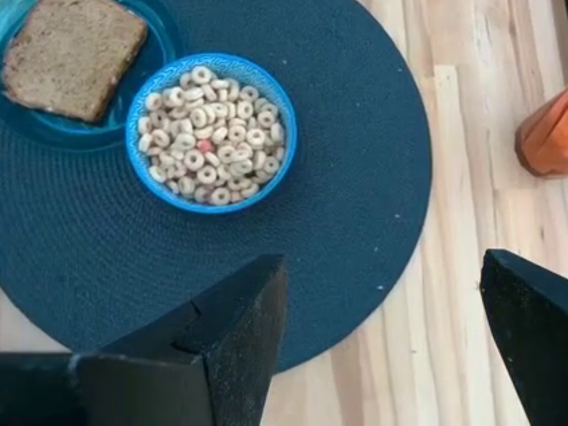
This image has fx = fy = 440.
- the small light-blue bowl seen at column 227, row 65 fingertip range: 26.8 centimeters.
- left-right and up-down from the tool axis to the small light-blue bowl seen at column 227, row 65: 10.3 centimeters to the left, 2.7 centimeters up.
